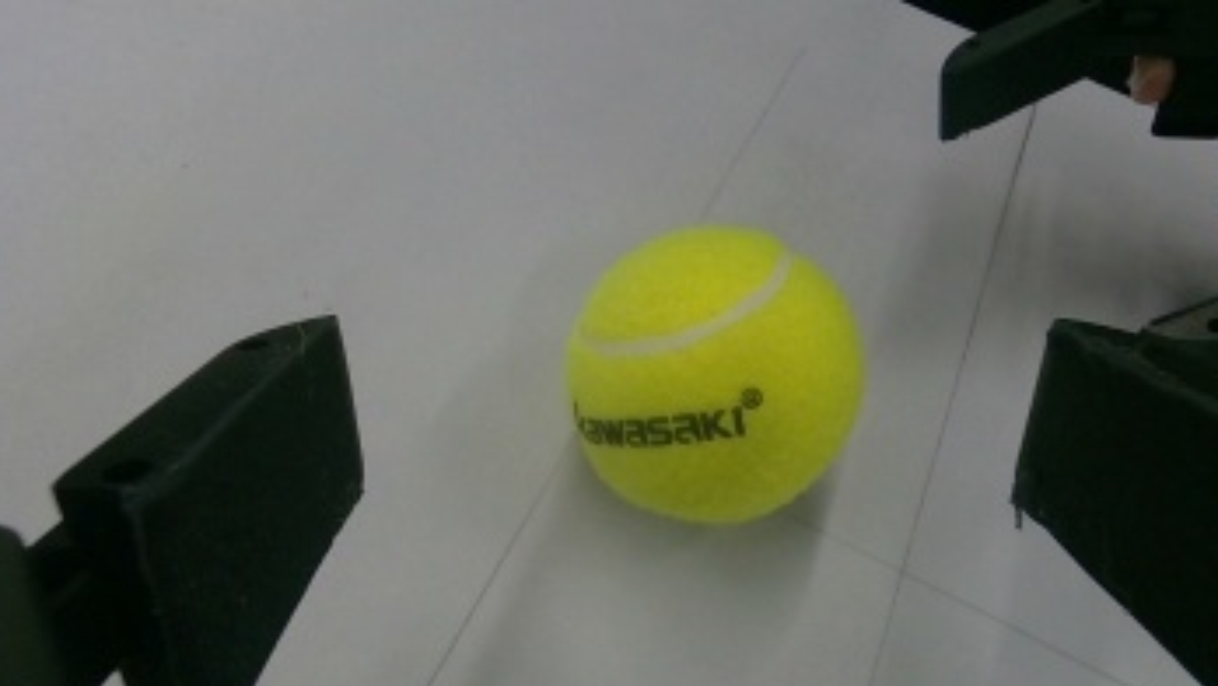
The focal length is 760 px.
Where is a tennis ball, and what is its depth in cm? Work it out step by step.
Pixel: (715, 344)
Edge pixels: (568, 374), (862, 374)
Apparent span = 862 - 568 = 294 px
Actual span ≈ 6.2 cm
Distance = focal length * actual span / apparent span = 760 * 6.2 / 294 = 16.0 cm
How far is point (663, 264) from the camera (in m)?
0.16
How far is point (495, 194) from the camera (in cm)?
23.6
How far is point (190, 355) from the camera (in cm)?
19.0
